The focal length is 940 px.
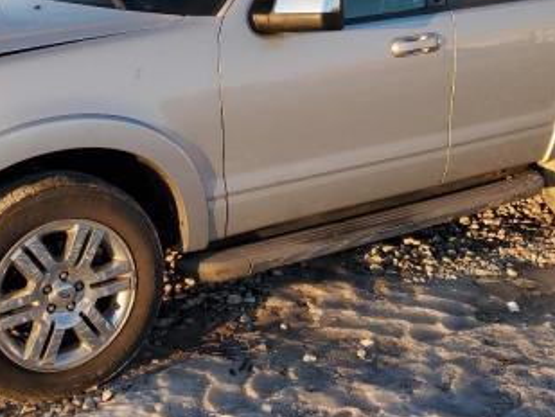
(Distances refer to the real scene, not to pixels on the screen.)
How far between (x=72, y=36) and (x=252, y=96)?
0.74 meters

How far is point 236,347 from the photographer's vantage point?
397 centimetres

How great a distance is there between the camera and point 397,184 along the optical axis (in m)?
4.34

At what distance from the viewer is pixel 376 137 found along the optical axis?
414 centimetres

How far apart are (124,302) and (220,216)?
1.71 ft

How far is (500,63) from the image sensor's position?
4.49m

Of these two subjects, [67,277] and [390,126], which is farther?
[390,126]

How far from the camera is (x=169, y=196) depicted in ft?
12.2

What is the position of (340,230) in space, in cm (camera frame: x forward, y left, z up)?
(412, -27, -10)

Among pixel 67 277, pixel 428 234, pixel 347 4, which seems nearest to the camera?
pixel 67 277

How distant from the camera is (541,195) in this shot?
17.5ft

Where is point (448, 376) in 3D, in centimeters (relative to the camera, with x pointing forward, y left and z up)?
(375, -66, -65)

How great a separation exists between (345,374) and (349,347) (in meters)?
0.24

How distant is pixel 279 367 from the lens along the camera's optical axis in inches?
149

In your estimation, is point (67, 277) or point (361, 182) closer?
point (67, 277)

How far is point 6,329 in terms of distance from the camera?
132 inches

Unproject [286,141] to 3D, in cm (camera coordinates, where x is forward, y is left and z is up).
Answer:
(385, -4, 28)

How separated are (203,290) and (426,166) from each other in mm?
1214

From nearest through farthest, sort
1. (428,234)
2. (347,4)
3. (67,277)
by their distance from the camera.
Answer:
(67,277), (347,4), (428,234)

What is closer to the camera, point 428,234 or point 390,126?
point 390,126

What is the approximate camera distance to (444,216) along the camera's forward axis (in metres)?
4.48

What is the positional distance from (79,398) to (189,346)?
1.99ft

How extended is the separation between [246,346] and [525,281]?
155 centimetres
